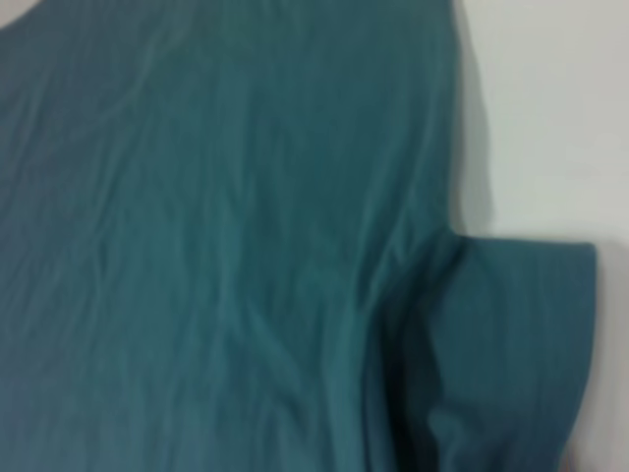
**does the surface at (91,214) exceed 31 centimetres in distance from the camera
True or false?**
true

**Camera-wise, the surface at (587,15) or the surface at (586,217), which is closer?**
The surface at (586,217), by the look of it.

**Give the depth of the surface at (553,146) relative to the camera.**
25.0 centimetres.

